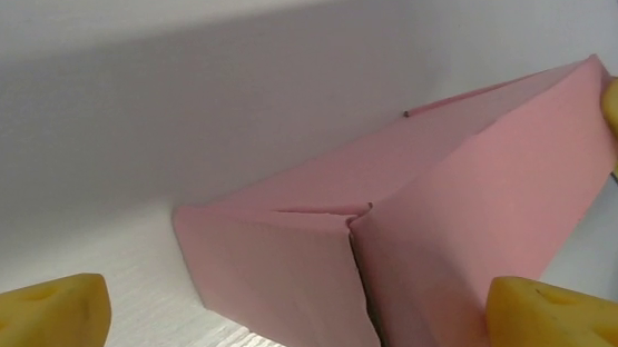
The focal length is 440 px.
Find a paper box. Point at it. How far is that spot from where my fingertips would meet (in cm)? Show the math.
Where the fingertips would meet: pixel (297, 296), depth ≈ 9.3 cm
Paper box: pixel (360, 257), depth ≈ 8.5 cm
Ahead = object depth − fingertip depth = 8.5 − 9.3 = -0.8 cm
Right of the fingertips ≈ 1.2 cm
Down from the fingertips ≈ -1.1 cm
Distance = √(ahead² + right² + down²) = √((-0.8)² + 1.2² + (-1.1)²) = 1.8 cm
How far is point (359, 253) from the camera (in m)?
0.084
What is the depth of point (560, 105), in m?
0.142
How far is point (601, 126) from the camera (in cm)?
15.7
